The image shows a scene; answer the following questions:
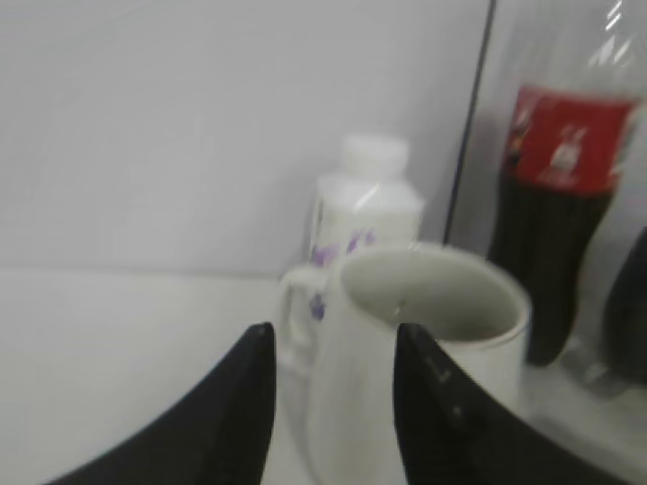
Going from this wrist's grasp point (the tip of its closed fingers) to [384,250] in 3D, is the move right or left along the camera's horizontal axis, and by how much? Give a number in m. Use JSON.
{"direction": "right", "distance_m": 0.027}

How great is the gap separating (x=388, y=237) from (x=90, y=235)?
0.723 feet

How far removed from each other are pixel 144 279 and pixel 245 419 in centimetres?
30.1

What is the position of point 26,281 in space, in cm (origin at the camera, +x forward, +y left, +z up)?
(34.9, 20.6, -3.9)

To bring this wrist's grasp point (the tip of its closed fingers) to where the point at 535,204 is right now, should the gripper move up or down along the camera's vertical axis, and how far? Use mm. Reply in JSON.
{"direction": "up", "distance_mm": 42}

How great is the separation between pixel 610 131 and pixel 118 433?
0.904 feet

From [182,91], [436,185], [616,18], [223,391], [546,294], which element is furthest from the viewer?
[436,185]

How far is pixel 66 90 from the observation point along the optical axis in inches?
12.70

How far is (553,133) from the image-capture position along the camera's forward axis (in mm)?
252

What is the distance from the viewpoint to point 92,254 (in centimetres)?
36.6

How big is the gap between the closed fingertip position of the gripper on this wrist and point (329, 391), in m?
0.090

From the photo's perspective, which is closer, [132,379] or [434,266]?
[434,266]

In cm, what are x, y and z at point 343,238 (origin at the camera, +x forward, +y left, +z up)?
(27.4, -1.1, -0.8)

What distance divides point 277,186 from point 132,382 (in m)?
0.158

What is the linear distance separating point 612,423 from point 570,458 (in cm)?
23.8

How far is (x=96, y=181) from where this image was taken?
1.135 feet

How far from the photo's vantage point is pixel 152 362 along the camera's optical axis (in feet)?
0.922

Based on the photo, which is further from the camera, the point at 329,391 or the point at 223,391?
the point at 329,391

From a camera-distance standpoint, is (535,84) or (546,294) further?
(546,294)

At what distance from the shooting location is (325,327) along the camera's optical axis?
0.200 meters

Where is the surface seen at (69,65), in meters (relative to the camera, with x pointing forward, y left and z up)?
(0.317, 0.160, 0.101)

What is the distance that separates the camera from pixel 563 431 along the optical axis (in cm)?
25.5

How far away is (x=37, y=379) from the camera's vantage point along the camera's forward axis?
0.263 metres

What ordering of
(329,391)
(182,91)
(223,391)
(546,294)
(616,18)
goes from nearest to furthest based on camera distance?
1. (223,391)
2. (329,391)
3. (616,18)
4. (546,294)
5. (182,91)

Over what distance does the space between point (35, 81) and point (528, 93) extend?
29.7 cm

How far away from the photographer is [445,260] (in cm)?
24.2

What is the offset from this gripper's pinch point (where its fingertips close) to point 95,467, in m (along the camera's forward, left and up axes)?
(-0.056, 0.031, 0.001)
